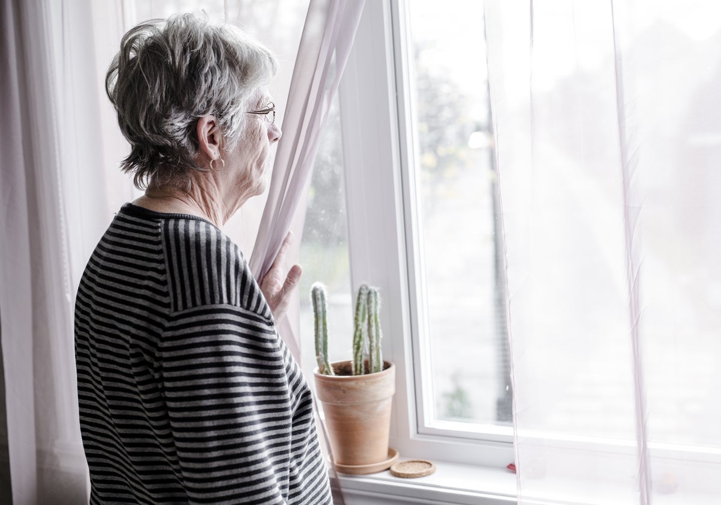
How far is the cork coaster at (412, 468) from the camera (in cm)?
155.8
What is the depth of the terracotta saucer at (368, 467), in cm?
155.8
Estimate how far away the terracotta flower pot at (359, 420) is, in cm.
151.8
